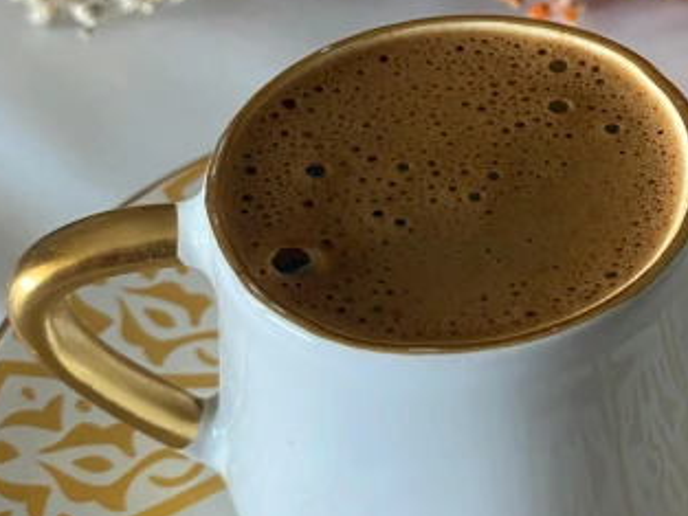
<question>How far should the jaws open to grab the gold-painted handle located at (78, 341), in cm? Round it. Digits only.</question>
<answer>2</answer>
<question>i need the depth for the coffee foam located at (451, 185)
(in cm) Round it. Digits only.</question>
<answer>27</answer>
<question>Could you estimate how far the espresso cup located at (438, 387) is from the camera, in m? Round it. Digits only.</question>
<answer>0.24</answer>
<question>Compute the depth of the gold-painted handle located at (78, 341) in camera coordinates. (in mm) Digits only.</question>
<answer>274</answer>
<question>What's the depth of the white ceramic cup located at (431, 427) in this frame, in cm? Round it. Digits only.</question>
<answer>25</answer>
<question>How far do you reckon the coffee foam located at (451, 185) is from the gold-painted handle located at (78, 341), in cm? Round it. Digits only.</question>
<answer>5</answer>
